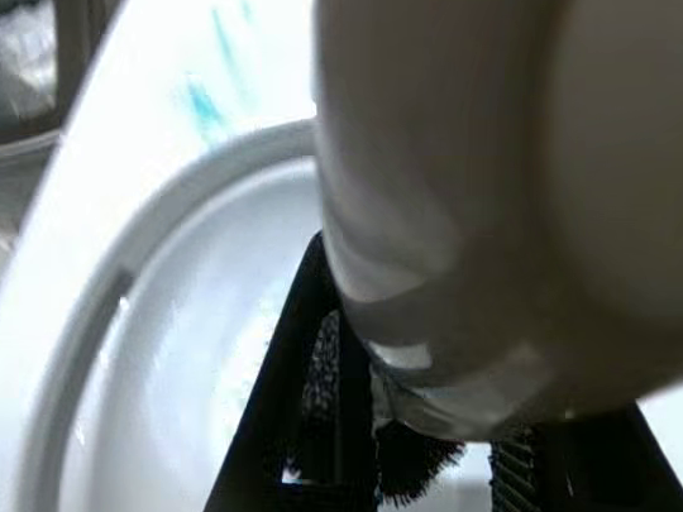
- If I drew a straight line from pixel column 14, row 338 to pixel column 134, row 347, how long would it be?
1. 12.9 centimetres
2. 18.9 centimetres
3. 27.6 centimetres
4. 8.8 centimetres
- 4
- If I drew a straight line from pixel column 251, row 340 to pixel column 299, row 211, how long would it be?
1. 16.3 centimetres
2. 3.5 centimetres
3. 9.7 centimetres
4. 5.8 centimetres
- 3
- If I drew a straight line from pixel column 186, row 195 to pixel column 238, row 4, how long would it be?
1. 17.7 centimetres
2. 10.8 centimetres
- 2
- So how far away from us is pixel column 14, row 338 in this picture?
1. 42.5 centimetres
2. 24.4 centimetres
- 1
- Along the viewing direction, how far away is pixel column 134, row 347?
1. 24.7 centimetres
2. 204.9 centimetres
3. 50.1 centimetres
4. 101.3 centimetres
- 3
- I need to know: is pixel column 299, row 211 over 31 centimetres from the camera?
1. Yes
2. No
- 1
